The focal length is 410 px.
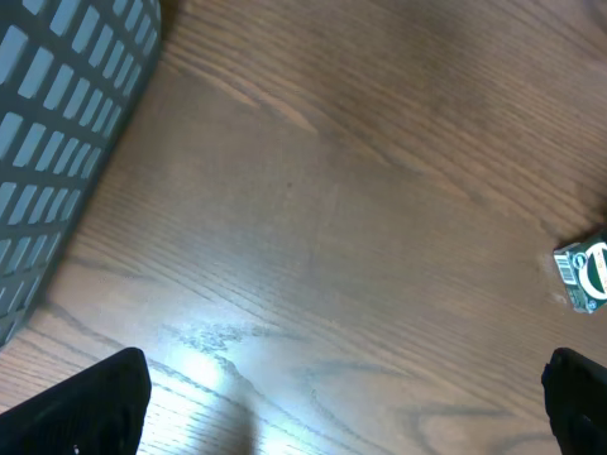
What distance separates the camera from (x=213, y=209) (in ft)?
1.289

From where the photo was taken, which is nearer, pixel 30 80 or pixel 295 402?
pixel 30 80

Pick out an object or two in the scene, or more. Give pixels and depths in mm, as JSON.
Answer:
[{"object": "basket", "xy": [24, 152], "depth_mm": 246}, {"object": "packet", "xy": [592, 277], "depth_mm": 368}]

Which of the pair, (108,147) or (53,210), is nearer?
(53,210)

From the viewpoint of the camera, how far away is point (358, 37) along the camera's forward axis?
1.303ft

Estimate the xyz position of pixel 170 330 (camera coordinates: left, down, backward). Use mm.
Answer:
(122, 95, -391)

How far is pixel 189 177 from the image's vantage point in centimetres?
39.3

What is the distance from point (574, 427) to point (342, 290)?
1.040 ft

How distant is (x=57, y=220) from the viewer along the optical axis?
336mm

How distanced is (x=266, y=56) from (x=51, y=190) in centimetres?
21.8

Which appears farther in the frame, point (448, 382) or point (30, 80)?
point (448, 382)

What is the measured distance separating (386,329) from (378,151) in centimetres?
17.3

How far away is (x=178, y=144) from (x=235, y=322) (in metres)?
0.174

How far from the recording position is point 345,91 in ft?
1.299

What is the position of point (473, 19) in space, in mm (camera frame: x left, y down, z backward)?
(-172, -210, -398)

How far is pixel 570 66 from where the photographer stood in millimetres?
399

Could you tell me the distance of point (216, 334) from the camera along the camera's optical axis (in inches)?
15.39

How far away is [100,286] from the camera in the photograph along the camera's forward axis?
39.1cm
